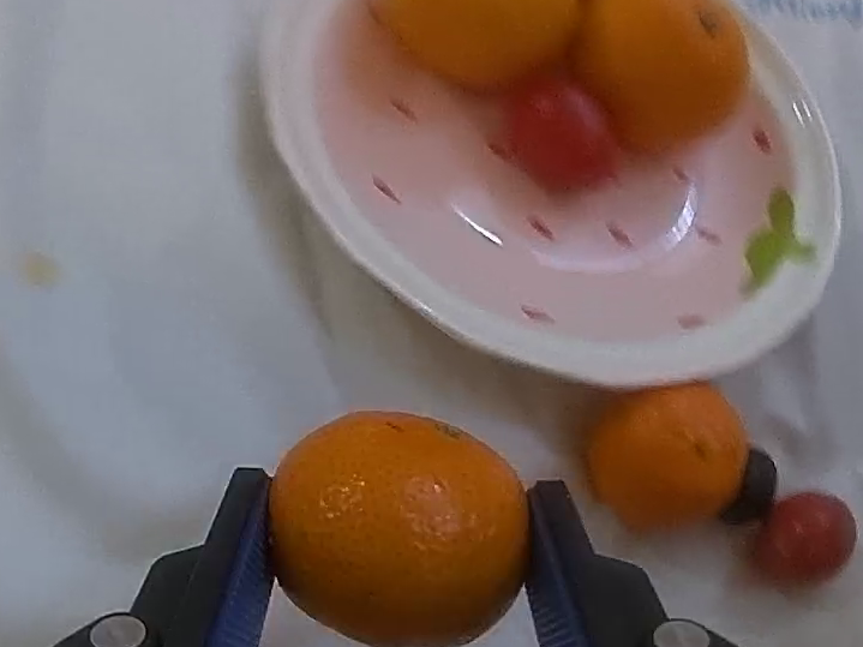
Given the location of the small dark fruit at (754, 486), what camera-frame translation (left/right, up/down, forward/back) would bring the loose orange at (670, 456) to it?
3.3 cm to the right, 1.3 cm down and 1.3 cm forward
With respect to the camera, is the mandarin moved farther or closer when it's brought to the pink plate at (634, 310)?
Farther
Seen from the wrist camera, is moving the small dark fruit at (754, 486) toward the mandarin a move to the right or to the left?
Left
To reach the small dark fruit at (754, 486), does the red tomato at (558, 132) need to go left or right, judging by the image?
Right
